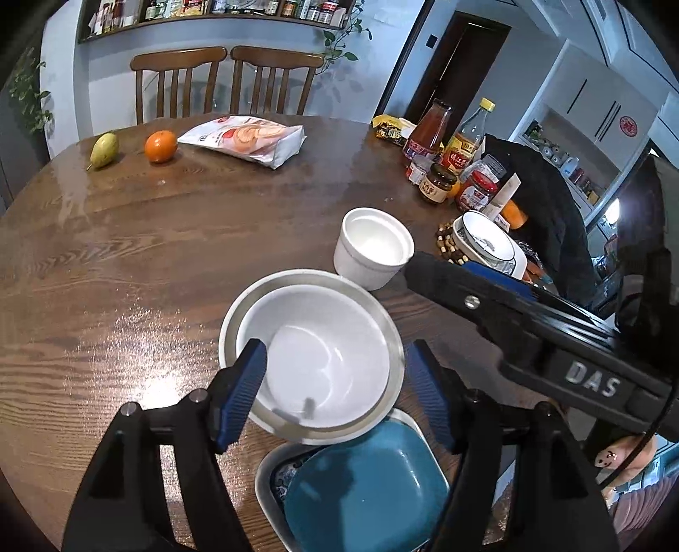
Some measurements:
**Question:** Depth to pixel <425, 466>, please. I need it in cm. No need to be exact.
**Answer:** 17

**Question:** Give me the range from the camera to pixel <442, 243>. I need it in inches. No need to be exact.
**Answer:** 16

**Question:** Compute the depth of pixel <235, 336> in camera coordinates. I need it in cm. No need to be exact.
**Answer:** 17

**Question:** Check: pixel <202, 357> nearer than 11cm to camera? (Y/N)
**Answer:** N.

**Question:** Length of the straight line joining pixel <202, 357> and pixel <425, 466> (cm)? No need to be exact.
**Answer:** 21

